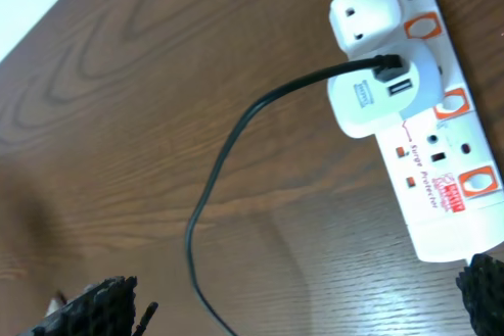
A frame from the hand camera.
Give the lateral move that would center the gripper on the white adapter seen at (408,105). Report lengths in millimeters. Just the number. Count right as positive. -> 72
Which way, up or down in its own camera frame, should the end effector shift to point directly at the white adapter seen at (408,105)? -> up
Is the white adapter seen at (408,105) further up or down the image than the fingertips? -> up
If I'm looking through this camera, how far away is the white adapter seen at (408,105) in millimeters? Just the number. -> 197
